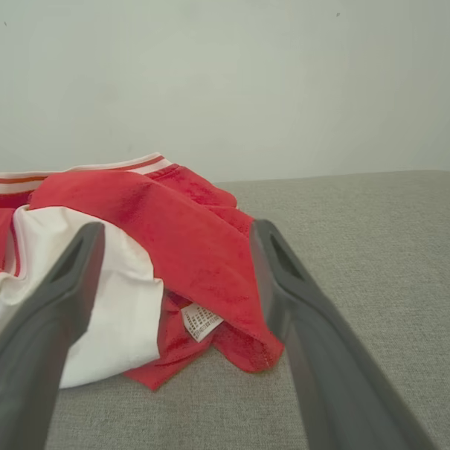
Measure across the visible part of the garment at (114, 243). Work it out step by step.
Real size ≈ 12.4 cm
Endpoints: (109, 165), (124, 370)
Size in pixels = √((124 - 109)² + (370 - 165)²) = 206 px
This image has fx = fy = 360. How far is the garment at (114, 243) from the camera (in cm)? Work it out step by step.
Depth = focal length × real size / size in pixels = 360 × 12.4 / 206 = 21.7 cm
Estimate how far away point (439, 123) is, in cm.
61.9
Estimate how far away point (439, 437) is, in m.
0.176
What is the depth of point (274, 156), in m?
0.668
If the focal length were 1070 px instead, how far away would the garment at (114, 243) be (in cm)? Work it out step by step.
Depth = focal length × real size / size in pixels = 1070 × 12.4 / 206 = 64.4 cm
